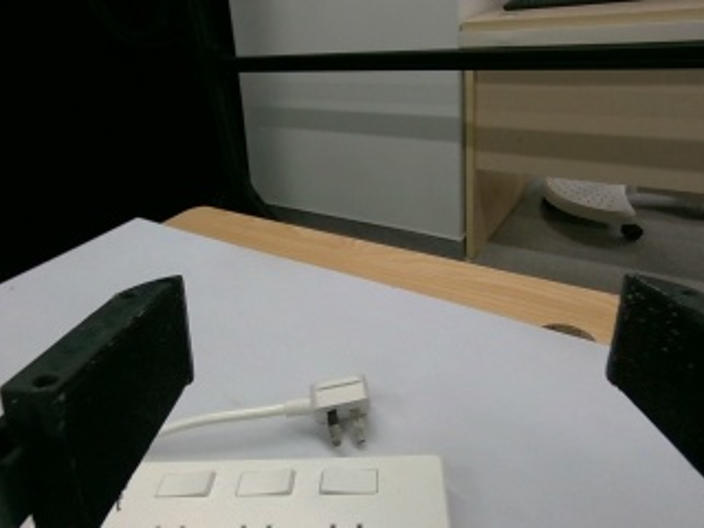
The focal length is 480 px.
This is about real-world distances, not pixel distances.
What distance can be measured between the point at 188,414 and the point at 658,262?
1.646 m

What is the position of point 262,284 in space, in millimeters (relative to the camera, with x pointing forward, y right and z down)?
(471, -87, 20)

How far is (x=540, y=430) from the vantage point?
290 millimetres

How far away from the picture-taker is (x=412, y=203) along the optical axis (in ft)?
5.526

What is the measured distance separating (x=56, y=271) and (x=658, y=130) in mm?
1379

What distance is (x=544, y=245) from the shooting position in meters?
1.709

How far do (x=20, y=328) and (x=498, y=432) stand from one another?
43.4 centimetres

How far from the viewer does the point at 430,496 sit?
234 millimetres

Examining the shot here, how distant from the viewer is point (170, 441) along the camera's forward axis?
12.31 inches

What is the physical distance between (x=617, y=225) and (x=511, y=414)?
1.710m

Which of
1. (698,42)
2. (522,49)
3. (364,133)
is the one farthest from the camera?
(364,133)

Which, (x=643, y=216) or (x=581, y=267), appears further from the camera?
(x=643, y=216)

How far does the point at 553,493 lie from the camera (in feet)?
0.832

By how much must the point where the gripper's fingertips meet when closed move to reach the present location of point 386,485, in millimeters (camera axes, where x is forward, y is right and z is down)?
(130, 7, 106)

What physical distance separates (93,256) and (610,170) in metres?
1.324

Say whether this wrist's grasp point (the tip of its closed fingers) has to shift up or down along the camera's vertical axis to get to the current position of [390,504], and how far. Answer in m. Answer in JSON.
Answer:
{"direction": "down", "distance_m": 0.111}

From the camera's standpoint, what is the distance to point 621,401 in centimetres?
30.2

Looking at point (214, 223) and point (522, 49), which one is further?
point (522, 49)

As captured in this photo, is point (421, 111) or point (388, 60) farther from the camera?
point (421, 111)

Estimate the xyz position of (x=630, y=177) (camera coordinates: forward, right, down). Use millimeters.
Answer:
(1328, 782, -245)

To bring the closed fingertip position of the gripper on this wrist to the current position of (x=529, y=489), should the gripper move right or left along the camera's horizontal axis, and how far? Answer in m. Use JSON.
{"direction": "right", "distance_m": 0.086}

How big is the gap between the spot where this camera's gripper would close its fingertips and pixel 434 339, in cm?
27.1

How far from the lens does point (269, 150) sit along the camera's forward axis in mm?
1890

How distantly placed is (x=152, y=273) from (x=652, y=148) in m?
1.301

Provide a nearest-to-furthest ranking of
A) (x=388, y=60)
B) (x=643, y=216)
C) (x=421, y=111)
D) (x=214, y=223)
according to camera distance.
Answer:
(x=214, y=223) → (x=388, y=60) → (x=421, y=111) → (x=643, y=216)

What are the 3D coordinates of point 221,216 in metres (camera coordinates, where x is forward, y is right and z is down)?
(0.674, -0.184, -0.067)

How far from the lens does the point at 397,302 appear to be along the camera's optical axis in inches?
16.53
